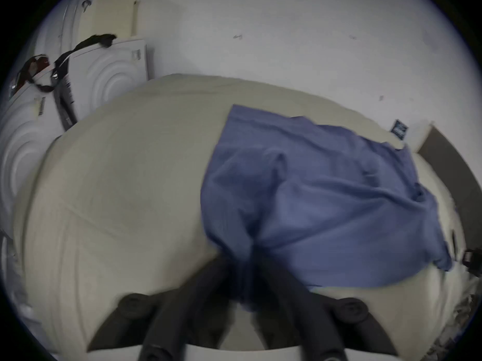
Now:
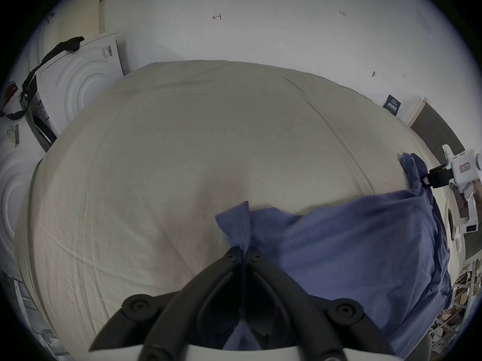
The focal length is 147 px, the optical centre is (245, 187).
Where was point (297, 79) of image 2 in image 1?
[304, 99]
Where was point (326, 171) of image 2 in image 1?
[314, 169]
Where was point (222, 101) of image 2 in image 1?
[229, 109]
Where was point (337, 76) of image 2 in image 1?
[345, 99]
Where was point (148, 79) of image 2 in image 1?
[169, 87]
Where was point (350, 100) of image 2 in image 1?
[355, 120]
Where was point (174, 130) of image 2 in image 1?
[183, 126]
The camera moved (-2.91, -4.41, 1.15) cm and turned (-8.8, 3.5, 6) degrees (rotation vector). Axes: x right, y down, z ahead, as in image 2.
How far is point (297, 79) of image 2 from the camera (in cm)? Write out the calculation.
In image 1: (304, 99)
Lens distortion: too large to triangulate
Estimated depth ≈ 42.7 cm
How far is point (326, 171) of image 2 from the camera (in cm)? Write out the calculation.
In image 1: (314, 169)
Lens distortion: too large to triangulate
Estimated depth ≈ 18.3 cm
